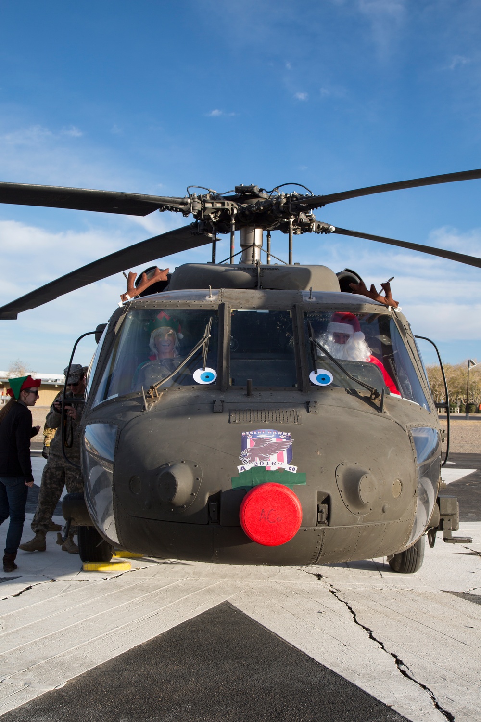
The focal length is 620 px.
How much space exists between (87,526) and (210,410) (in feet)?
4.76

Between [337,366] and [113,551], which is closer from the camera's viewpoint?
[337,366]

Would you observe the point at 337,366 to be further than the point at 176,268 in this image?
No

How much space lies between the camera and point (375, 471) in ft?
11.3

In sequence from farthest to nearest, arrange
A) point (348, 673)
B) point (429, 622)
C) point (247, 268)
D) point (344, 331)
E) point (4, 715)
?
point (247, 268), point (344, 331), point (429, 622), point (348, 673), point (4, 715)

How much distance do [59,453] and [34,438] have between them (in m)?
15.6

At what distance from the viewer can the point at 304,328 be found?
15.7 feet

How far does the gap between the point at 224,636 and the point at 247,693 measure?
31.9 inches

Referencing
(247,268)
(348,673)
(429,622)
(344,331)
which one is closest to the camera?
(348,673)

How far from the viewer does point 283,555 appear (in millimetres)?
3330

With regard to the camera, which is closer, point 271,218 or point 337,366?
point 337,366

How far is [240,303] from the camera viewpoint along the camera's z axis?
4973 mm

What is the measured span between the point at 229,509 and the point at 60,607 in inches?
71.7

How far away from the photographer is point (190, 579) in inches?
200

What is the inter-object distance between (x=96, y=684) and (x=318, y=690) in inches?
42.8

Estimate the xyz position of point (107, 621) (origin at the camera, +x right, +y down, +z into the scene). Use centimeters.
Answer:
(-86, 168, 400)

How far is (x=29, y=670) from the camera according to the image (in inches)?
126

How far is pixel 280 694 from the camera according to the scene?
9.74ft

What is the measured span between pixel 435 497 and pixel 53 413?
4.06 metres

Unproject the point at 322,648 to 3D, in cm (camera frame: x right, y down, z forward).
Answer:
(47, 166, 357)

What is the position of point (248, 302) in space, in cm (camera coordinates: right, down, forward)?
(6, -47, 500)

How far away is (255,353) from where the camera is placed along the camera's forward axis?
15.3 feet

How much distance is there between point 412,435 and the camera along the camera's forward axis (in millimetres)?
3963
